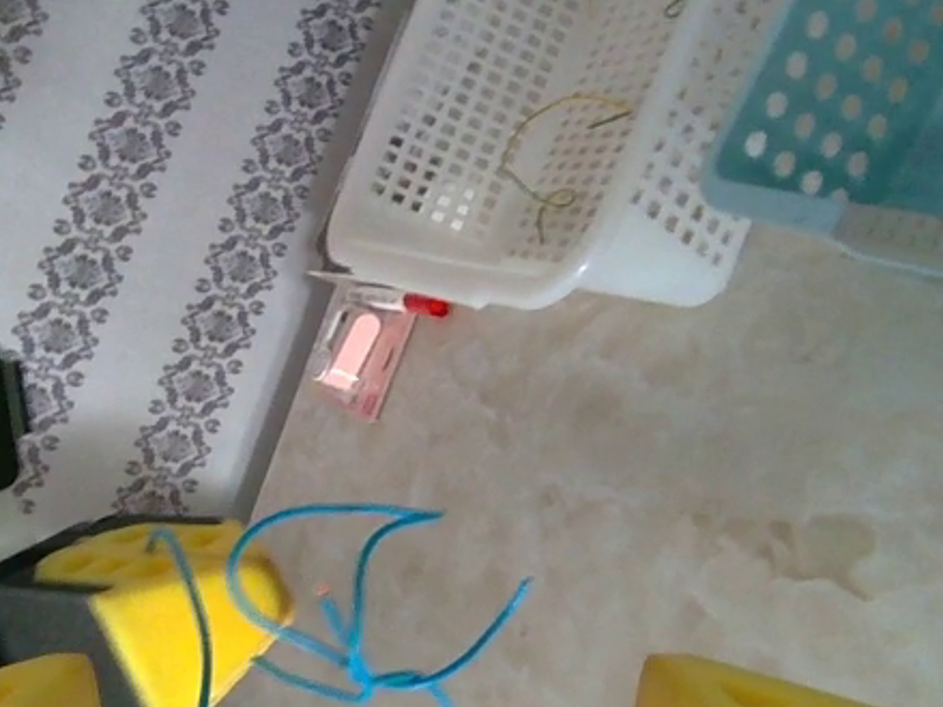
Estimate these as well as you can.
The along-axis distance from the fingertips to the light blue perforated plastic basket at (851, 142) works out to 10 inches.
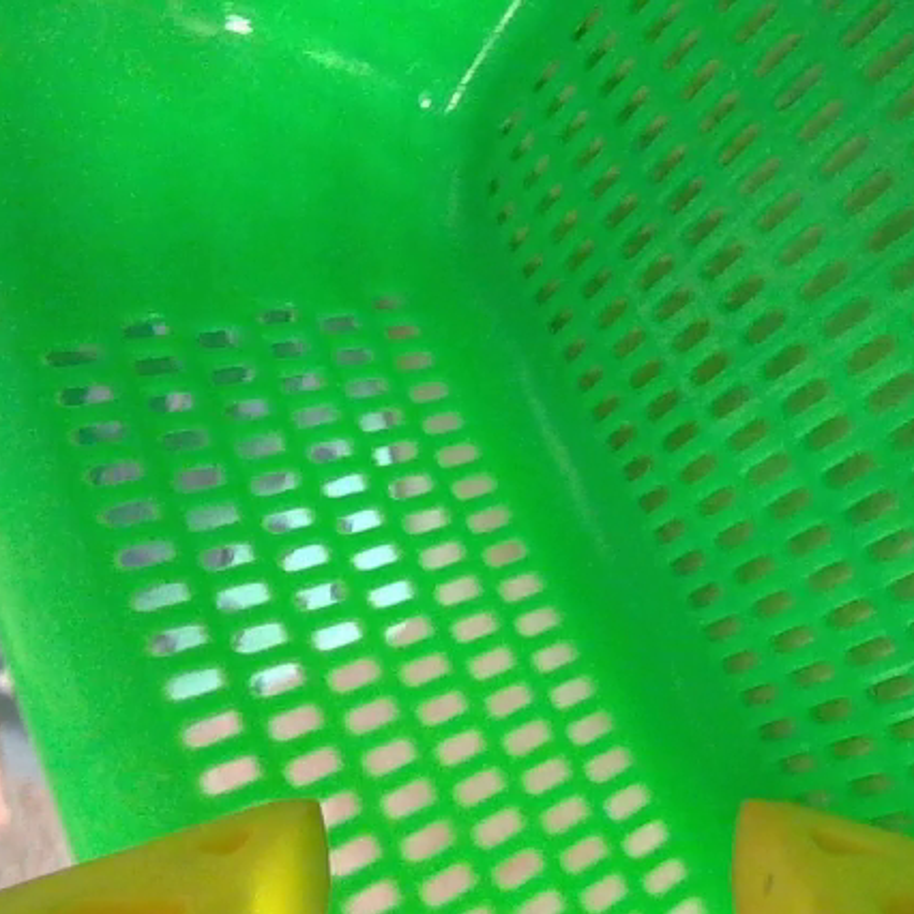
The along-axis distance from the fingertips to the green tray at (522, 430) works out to 4 inches.
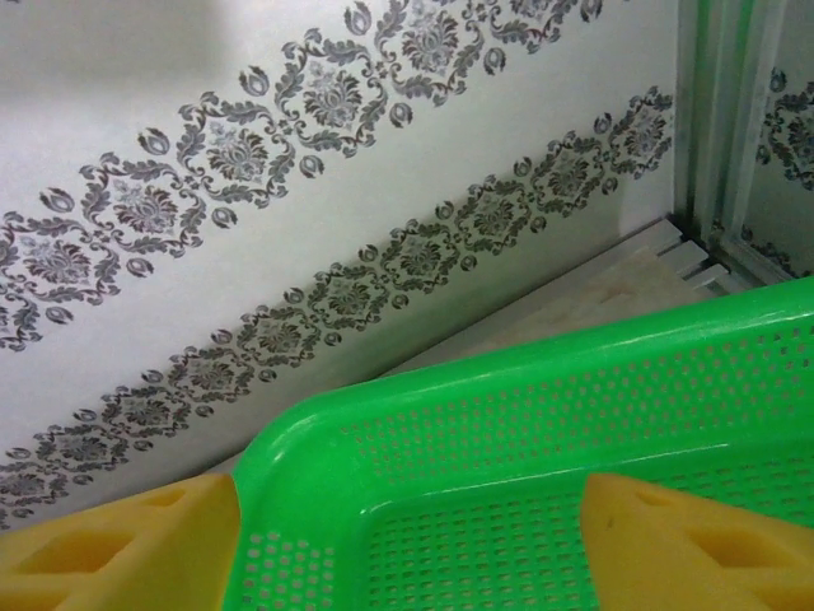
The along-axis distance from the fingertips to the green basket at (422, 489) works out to 7 inches.
